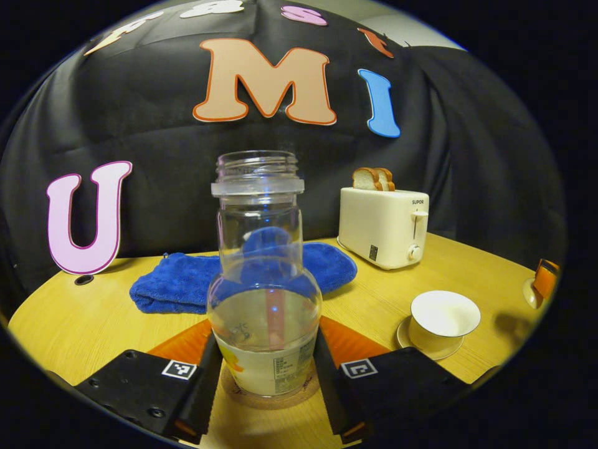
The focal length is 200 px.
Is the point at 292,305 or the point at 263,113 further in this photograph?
the point at 263,113

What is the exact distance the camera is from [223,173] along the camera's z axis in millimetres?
82

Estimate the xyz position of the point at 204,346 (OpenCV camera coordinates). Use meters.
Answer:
(-0.050, 0.078, 0.083)

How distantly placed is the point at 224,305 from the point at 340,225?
0.514 m

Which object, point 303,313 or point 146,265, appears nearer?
point 303,313

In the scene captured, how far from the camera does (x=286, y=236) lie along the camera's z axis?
0.293 feet

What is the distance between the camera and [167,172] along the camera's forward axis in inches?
16.10

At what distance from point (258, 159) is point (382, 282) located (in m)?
0.349

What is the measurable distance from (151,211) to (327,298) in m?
0.486

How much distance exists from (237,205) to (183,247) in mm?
513

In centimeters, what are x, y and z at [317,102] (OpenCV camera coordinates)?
(7.0, -39.7, 47.8)

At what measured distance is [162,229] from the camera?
0.451 metres

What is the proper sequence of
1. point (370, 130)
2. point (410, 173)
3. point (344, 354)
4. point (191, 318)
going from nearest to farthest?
point (344, 354), point (191, 318), point (370, 130), point (410, 173)

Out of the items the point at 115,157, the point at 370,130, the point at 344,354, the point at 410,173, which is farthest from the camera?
the point at 410,173

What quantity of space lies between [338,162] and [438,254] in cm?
42.9

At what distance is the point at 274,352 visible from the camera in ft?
0.262

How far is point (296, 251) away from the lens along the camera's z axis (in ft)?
0.313

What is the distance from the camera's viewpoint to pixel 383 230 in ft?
1.280

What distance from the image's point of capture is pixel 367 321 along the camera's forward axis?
0.757 feet

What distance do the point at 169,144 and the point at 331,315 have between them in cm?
53.7

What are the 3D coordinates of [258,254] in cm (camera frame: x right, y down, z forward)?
(-1.8, 1.5, 8.5)

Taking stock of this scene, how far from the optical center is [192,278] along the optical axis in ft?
0.889
